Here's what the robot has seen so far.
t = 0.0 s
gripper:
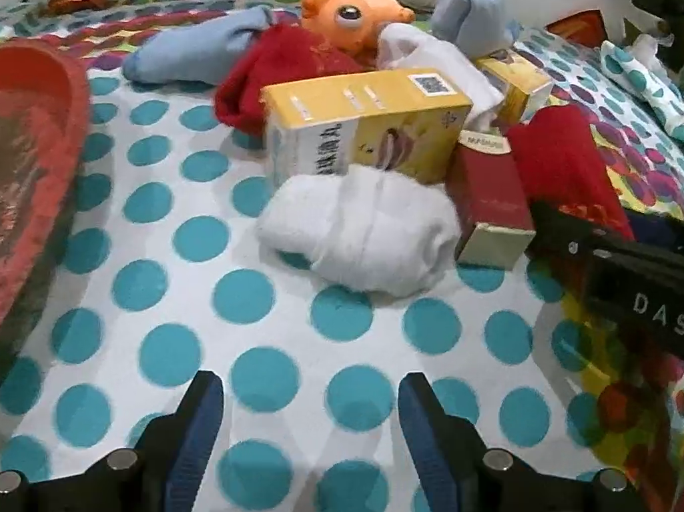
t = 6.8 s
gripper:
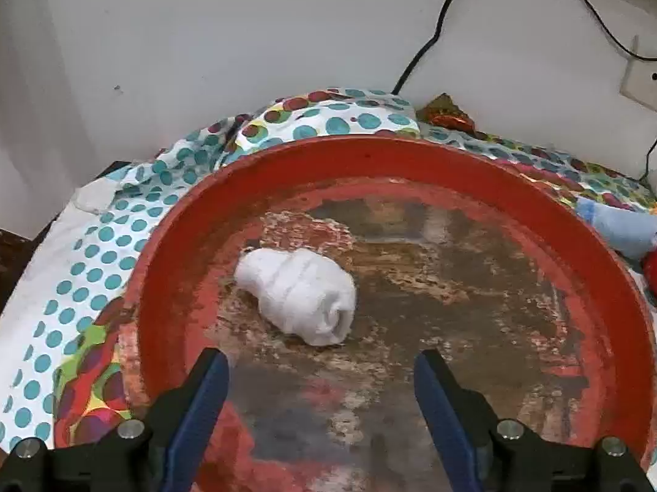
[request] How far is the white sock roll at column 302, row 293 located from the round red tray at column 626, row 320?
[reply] about 22.4 centimetres
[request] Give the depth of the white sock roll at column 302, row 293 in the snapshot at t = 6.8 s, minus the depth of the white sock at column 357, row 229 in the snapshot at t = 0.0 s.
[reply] 5.0 centimetres
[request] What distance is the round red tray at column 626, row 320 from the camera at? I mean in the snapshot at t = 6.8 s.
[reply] about 19.4 centimetres
